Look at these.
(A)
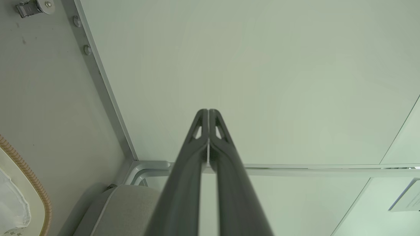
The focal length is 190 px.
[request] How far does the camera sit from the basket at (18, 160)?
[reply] 12.1 inches
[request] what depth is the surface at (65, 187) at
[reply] 22.9 inches
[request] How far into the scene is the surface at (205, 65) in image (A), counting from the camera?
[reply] 24.3 inches
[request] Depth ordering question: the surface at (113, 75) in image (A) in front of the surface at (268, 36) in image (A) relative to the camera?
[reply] no
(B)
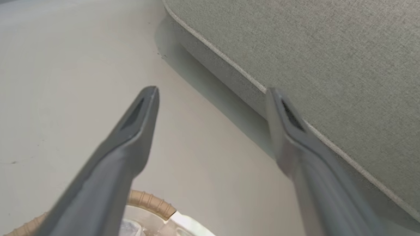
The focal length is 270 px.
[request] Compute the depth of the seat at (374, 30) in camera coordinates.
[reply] 9.5 inches
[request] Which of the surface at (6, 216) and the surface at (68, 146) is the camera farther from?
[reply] the surface at (68, 146)
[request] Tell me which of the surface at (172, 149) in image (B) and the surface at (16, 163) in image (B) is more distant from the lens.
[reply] the surface at (172, 149) in image (B)
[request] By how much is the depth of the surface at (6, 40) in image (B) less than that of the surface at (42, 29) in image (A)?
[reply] 2.6 inches
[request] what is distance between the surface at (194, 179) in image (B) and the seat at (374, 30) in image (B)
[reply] 11.2 inches
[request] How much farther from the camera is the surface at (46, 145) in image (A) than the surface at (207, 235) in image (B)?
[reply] 12.4 inches
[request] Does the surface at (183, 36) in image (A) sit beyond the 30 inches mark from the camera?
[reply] no
